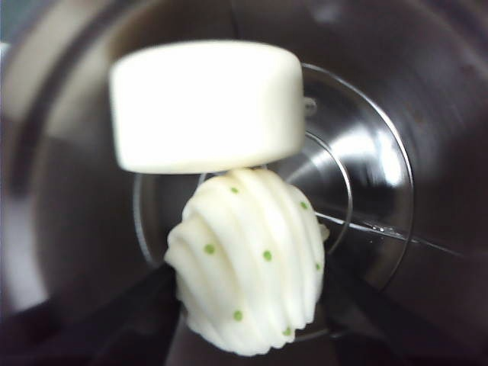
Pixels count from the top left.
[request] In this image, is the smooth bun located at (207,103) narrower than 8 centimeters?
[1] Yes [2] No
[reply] [1]
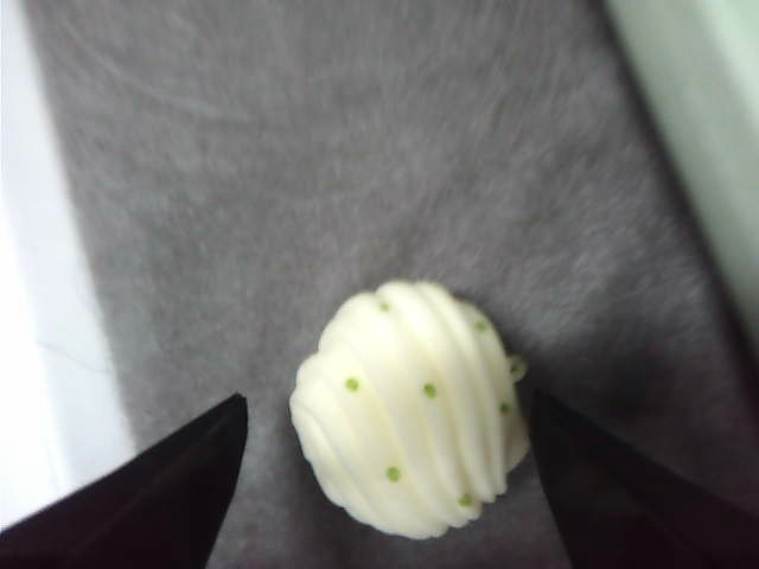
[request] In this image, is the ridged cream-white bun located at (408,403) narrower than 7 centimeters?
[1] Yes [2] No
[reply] [1]
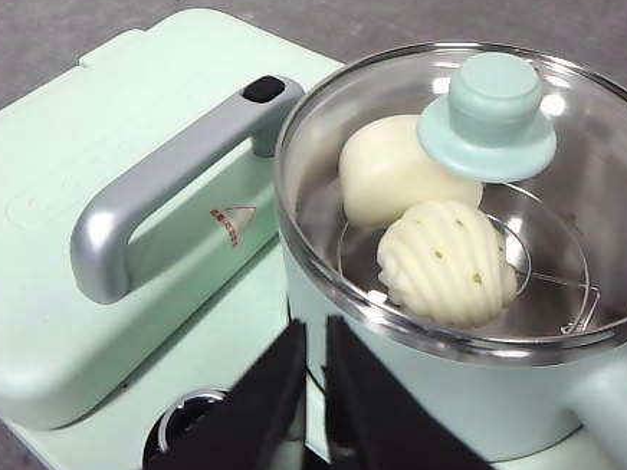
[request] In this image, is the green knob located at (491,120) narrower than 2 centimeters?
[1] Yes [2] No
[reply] [2]
